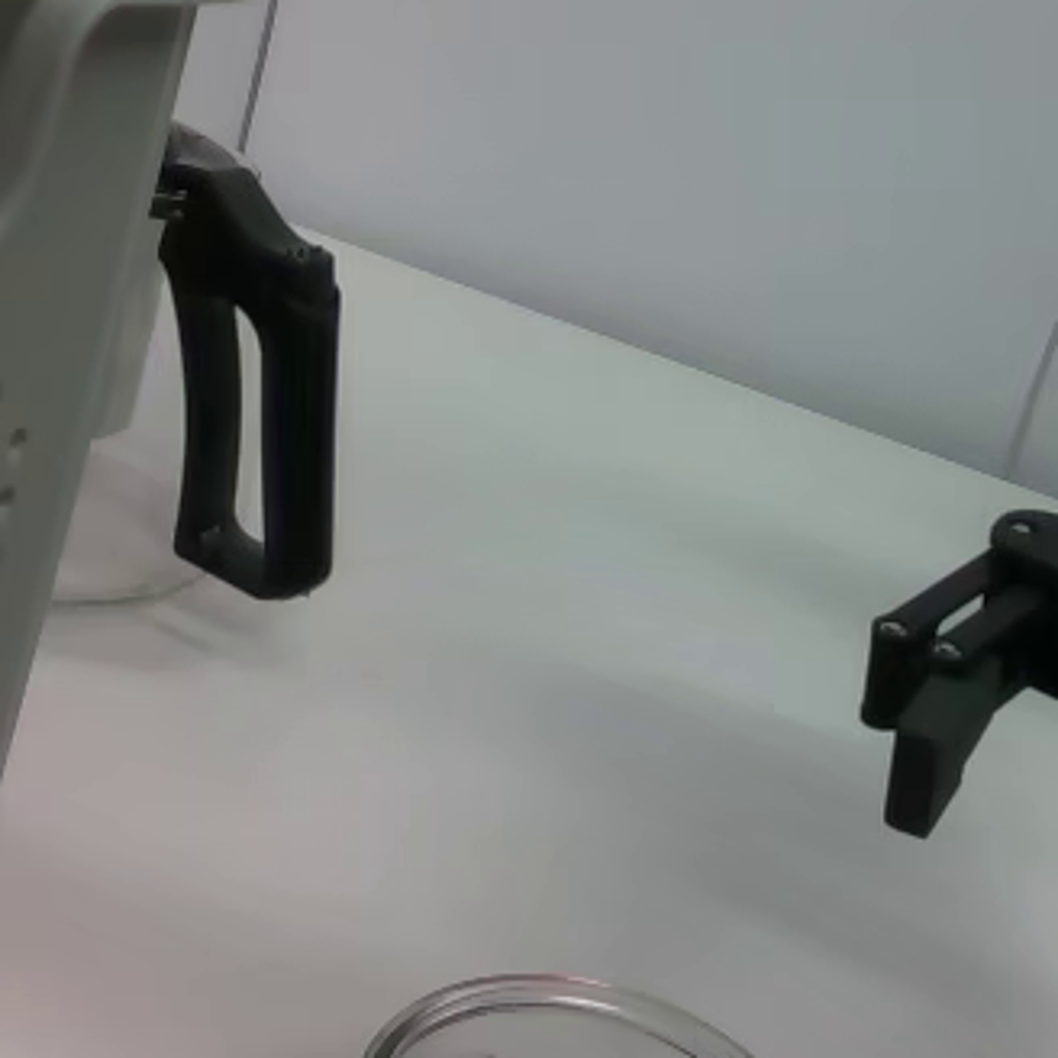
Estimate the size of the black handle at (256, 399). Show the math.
Actual size ≈ 11.1 cm
Edges: (243, 165), (267, 597)
Apparent size = √((267 - 243)² + (597 - 165)²) = 433 px
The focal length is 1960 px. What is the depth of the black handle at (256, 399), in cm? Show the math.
Depth = focal length · actual size / apparent size = 1960 · 11.1 / 433 = 50.2 cm
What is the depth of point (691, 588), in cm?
65.6
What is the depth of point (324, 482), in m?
0.51
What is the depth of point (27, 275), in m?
0.29
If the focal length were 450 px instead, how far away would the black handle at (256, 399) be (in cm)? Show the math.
Depth = focal length · actual size / apparent size = 450 · 11.1 / 433 = 11.5 cm
